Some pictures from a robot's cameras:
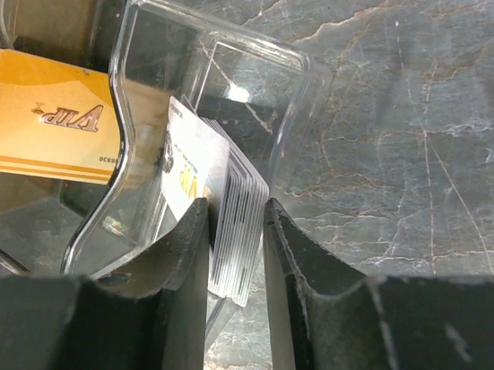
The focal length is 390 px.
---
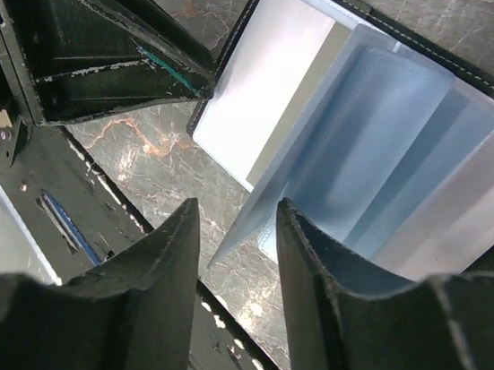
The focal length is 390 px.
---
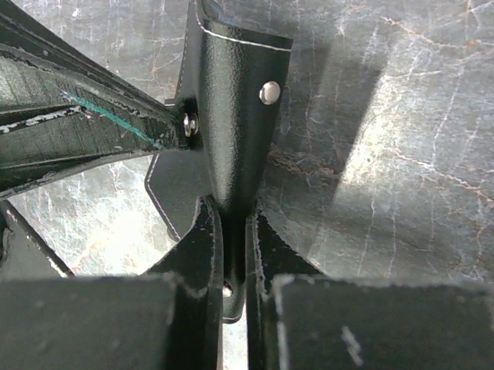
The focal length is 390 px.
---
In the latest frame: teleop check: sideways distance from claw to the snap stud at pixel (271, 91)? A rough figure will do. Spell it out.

One centimetre right

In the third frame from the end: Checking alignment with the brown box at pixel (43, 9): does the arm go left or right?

Left

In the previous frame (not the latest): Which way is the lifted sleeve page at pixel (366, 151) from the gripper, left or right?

Right

